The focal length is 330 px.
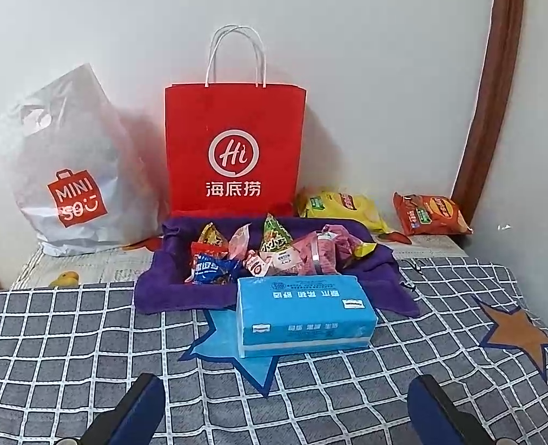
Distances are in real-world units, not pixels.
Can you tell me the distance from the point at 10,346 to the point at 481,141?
0.990m

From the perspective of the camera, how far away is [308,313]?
1.149 feet

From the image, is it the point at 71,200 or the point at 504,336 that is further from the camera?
the point at 71,200

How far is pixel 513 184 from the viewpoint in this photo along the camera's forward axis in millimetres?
620

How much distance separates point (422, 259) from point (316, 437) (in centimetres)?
41.3

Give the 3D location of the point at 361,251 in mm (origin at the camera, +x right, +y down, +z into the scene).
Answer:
(141, 45, 526)

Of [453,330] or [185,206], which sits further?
[185,206]

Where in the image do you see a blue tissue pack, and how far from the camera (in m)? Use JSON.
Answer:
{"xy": [303, 314], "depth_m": 0.348}

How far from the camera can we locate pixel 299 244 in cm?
49.5

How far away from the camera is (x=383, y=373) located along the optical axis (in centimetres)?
34.6

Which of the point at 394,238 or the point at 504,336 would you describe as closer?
the point at 504,336

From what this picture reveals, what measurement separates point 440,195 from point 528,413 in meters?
0.609

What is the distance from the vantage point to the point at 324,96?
63.1cm

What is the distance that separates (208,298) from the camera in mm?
413

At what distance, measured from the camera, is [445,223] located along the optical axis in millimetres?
694

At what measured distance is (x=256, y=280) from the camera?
1.289 feet

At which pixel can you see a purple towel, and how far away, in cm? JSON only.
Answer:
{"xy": [163, 290], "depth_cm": 40.3}

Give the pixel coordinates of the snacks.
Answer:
(271,252)

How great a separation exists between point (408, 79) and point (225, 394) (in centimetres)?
67.8

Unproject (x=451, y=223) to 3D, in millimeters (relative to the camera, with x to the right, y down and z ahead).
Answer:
(410, -14, 697)

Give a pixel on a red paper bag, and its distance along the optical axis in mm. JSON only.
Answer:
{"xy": [236, 150], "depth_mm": 551}
